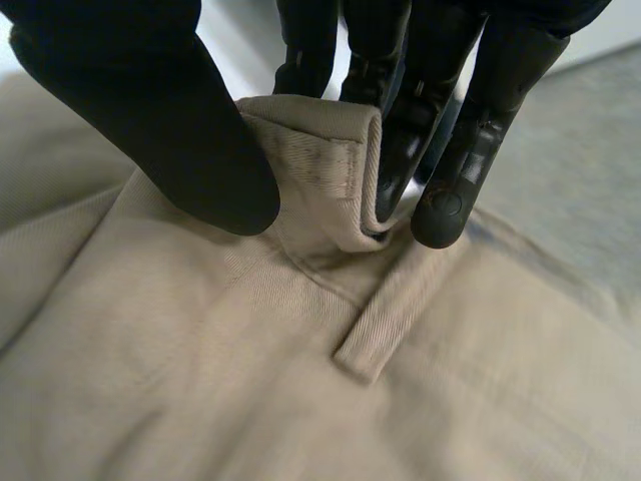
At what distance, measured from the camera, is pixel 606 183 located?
2.131 ft

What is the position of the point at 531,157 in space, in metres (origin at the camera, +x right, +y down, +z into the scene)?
(0.407, -0.151, 0.745)

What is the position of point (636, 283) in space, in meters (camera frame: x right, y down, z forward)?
(0.463, 0.066, 0.567)

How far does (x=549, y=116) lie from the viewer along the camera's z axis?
764mm

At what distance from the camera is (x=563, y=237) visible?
25.55 inches

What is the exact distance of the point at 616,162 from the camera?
0.655 meters

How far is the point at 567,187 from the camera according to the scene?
68.1 centimetres

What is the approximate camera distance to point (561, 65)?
31.20 inches

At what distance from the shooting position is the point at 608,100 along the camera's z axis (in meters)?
0.712

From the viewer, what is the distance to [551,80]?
0.797 m

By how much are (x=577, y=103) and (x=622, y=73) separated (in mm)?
86

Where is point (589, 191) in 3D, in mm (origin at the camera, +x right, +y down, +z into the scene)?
(459, -76, 659)

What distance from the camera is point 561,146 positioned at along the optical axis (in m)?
0.722
